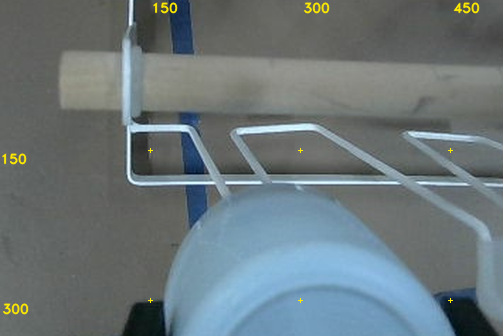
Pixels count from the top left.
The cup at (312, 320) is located 3.8 centimeters from the end effector's fingertips.
